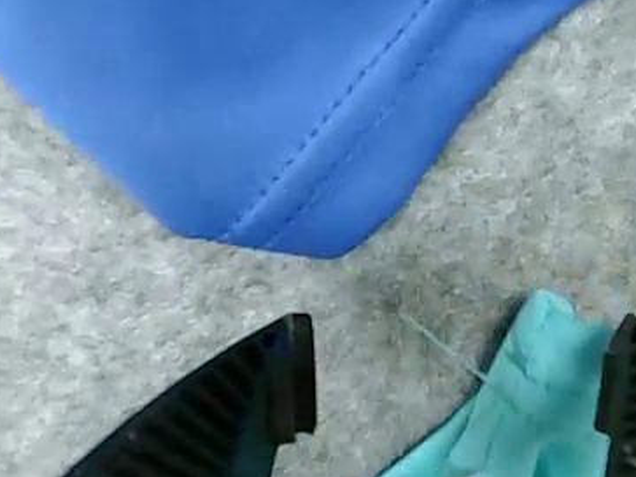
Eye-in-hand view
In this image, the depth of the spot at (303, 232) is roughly 12 centimeters.
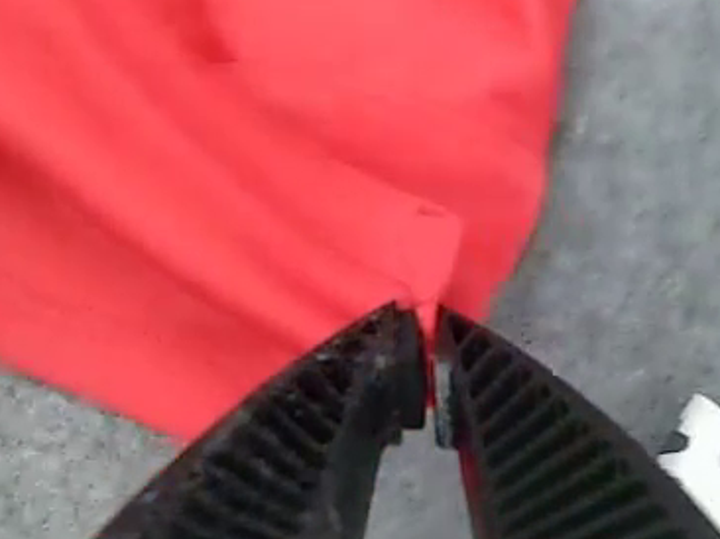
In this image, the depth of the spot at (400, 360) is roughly 13 centimeters.
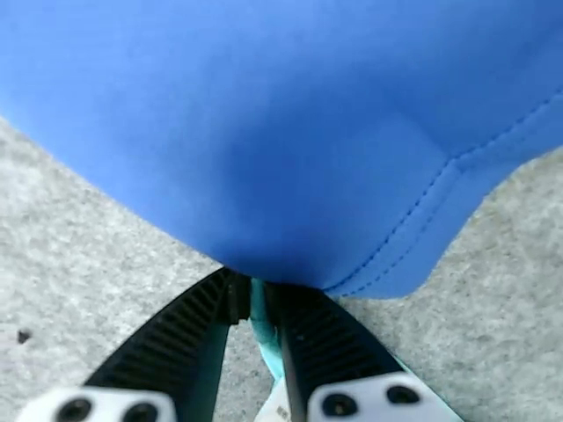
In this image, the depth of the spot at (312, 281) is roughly 10 centimeters.
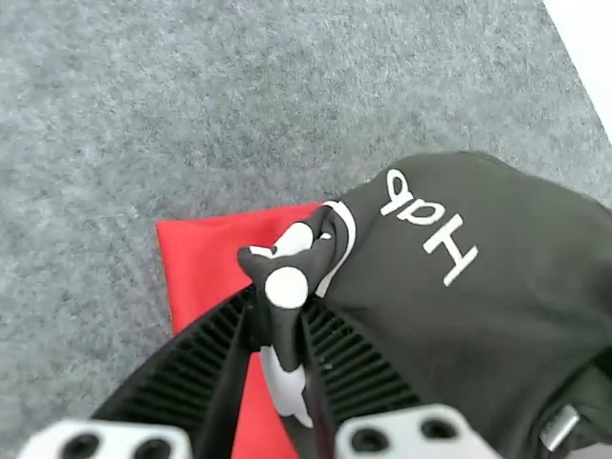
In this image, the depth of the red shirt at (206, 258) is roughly 22 centimeters.
